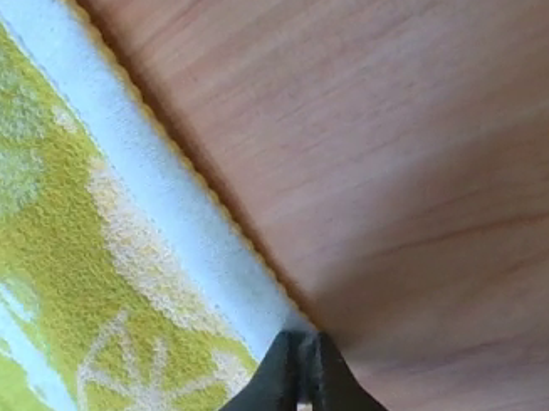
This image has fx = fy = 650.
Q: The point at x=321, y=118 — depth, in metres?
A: 0.115 m
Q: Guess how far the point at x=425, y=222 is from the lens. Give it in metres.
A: 0.115 m
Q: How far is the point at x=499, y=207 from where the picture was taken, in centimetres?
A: 10.6 cm
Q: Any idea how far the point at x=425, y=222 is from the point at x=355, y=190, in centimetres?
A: 1.4 cm
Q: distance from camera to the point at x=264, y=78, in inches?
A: 4.6 in
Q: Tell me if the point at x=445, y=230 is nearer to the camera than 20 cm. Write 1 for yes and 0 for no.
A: 1
